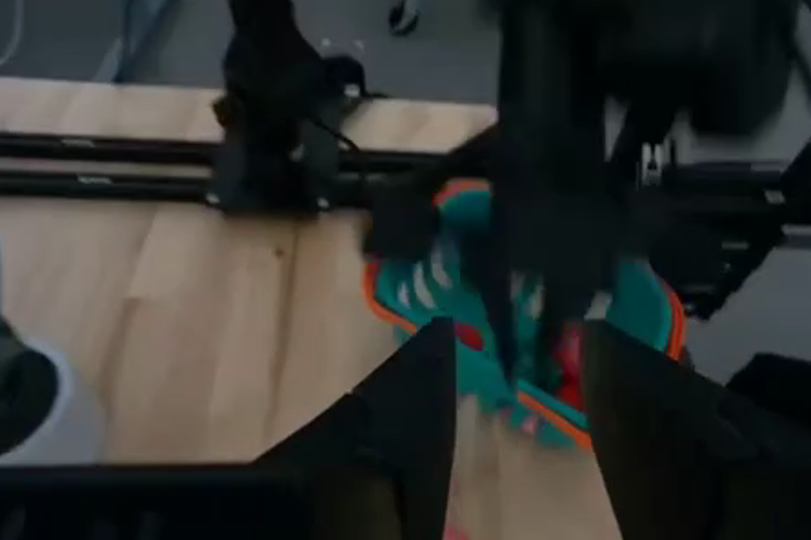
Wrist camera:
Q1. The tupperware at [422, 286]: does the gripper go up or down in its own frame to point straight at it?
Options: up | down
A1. down

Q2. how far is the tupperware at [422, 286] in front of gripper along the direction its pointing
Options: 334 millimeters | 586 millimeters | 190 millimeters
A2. 334 millimeters

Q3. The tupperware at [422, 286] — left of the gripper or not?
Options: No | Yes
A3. Yes

